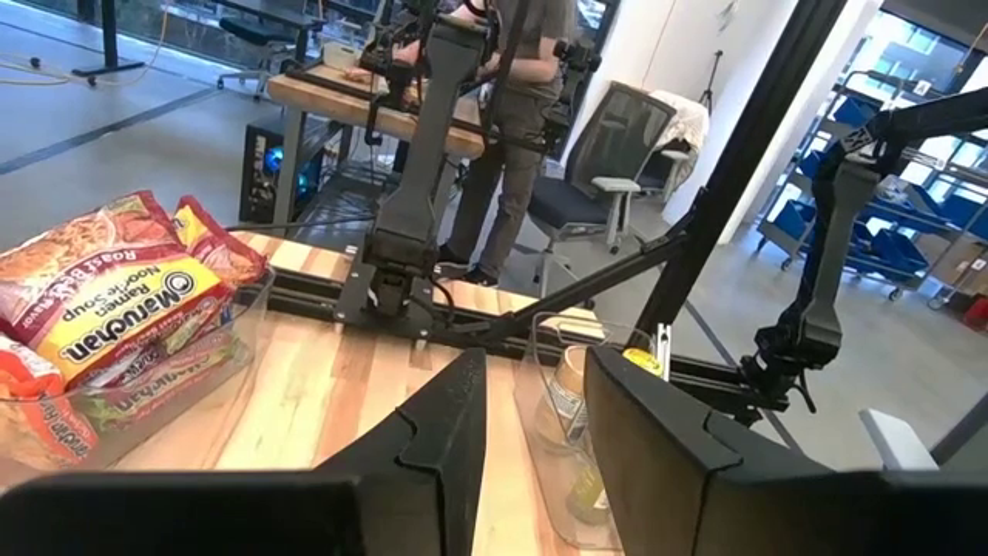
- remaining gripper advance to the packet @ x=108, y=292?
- 250mm
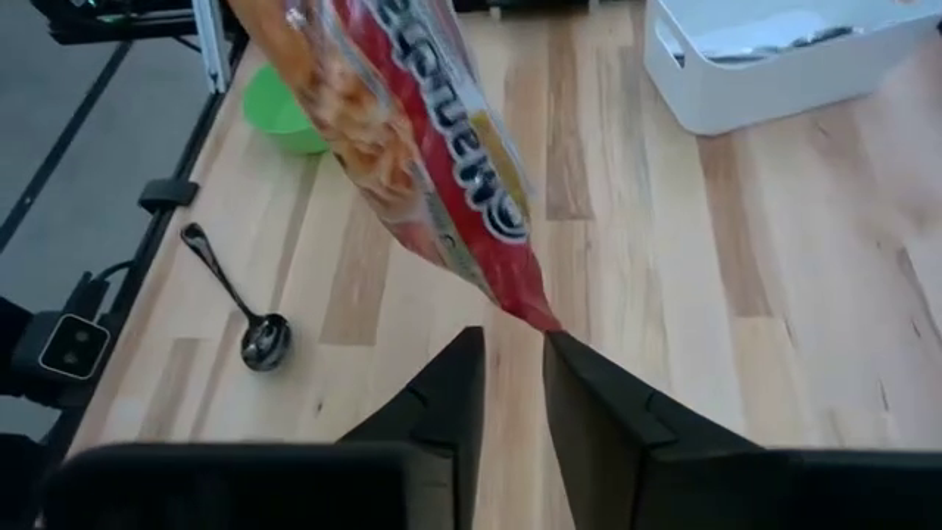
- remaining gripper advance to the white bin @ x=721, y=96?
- 303mm
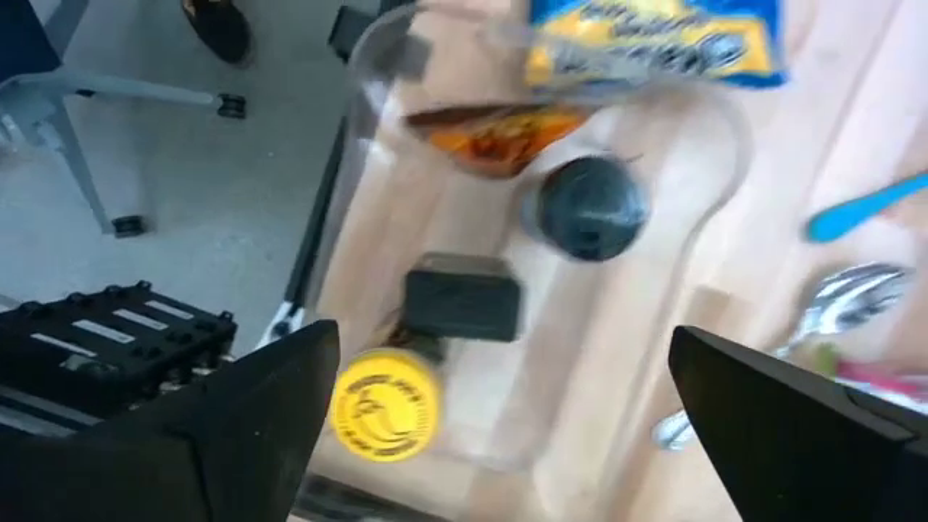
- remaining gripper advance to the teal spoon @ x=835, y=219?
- 194mm
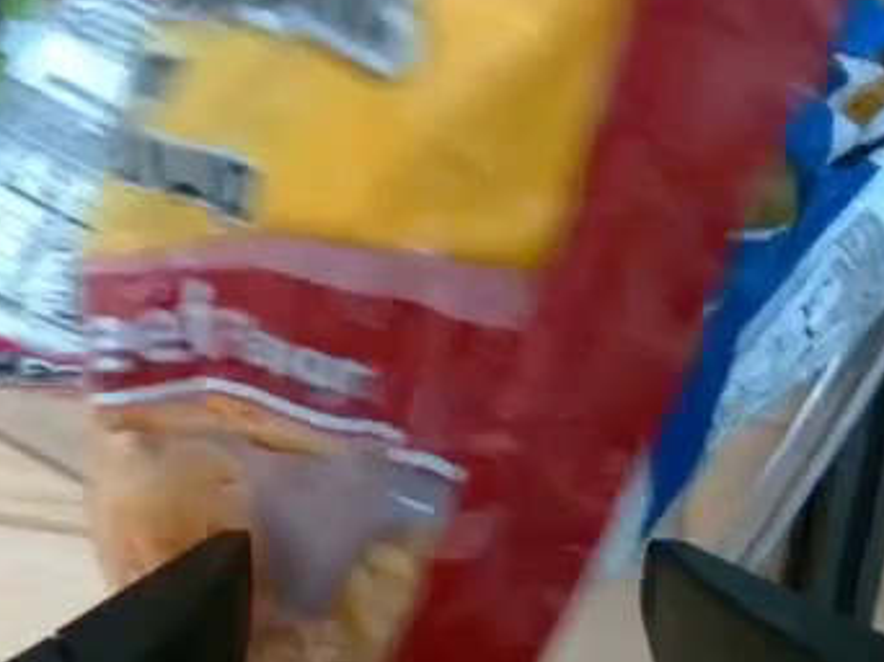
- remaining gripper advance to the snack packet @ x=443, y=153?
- 23mm
